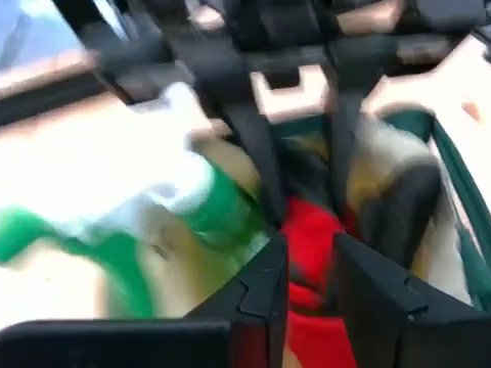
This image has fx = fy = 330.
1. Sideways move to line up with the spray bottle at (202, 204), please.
Should be 4.2cm left.
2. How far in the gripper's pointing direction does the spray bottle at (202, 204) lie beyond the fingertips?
3.4cm or so.
